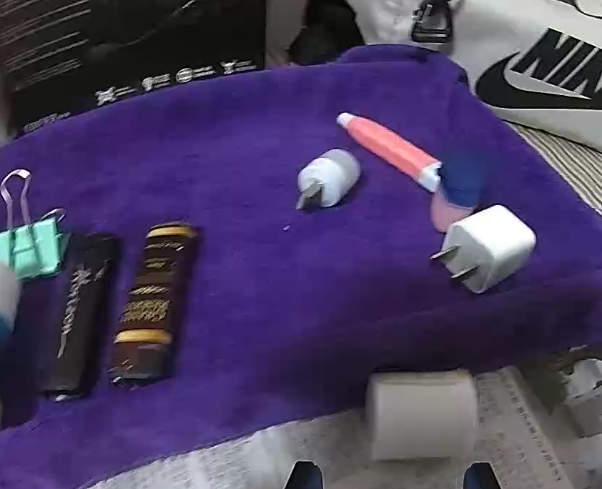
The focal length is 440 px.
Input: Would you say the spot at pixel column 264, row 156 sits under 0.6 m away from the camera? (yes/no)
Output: Yes
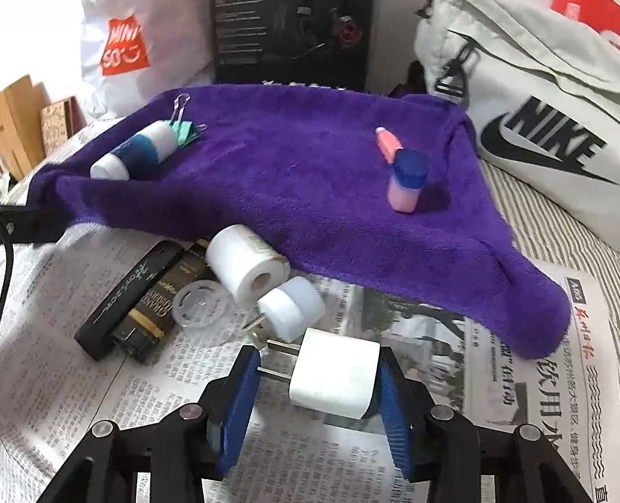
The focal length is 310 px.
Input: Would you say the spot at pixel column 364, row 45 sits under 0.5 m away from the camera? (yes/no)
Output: Yes
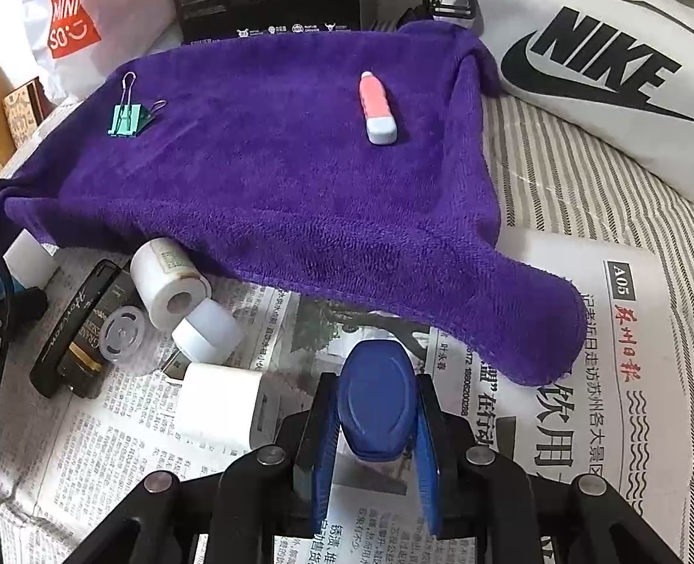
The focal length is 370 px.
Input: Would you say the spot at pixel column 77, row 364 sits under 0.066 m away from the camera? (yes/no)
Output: No
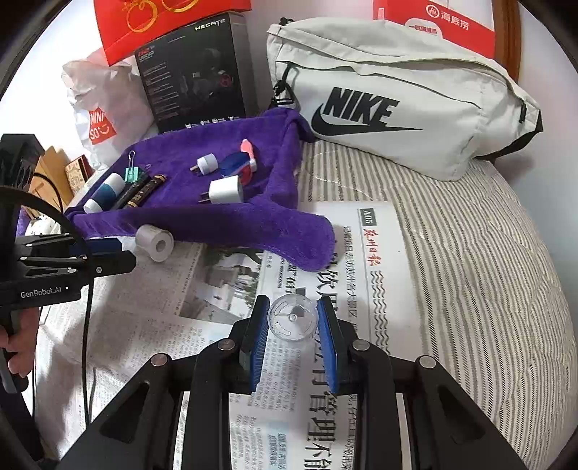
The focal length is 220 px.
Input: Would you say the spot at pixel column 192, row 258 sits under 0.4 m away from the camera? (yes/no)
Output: Yes
